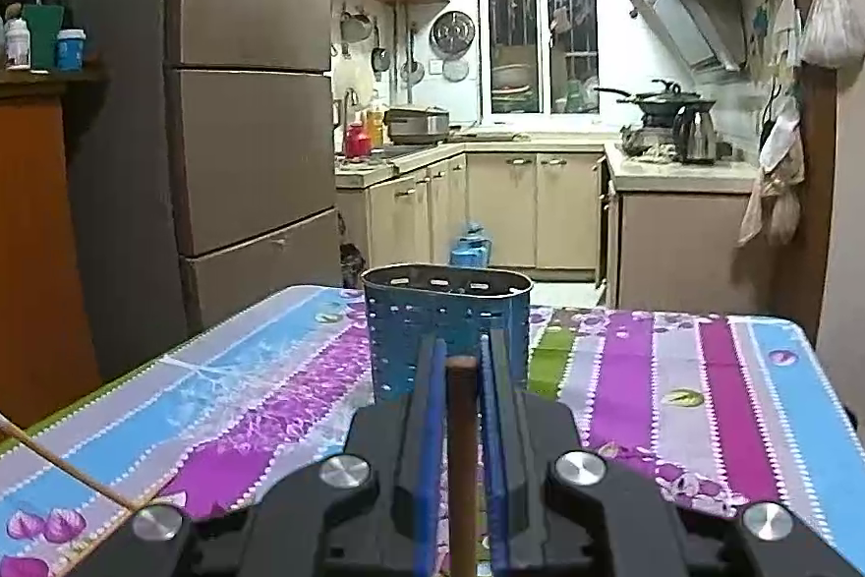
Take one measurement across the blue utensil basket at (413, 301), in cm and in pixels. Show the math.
True size ~ 14.6 cm
Edge pixels: (369, 333), (528, 318)
Size in the image = sqrt((528 - 369)**2 + (333 - 318)**2) = 160 px
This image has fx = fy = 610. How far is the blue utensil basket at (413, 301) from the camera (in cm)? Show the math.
Distance from the camera = focal length * true size / size in the image = 610 * 14.6 / 160 = 55.7 cm
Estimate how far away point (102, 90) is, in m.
1.066
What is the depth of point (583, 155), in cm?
327.4
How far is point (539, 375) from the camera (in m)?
0.651
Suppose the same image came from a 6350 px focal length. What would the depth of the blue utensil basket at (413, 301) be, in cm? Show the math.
Distance from the camera = focal length * true size / size in the image = 6350 * 14.6 / 160 = 579.4 cm
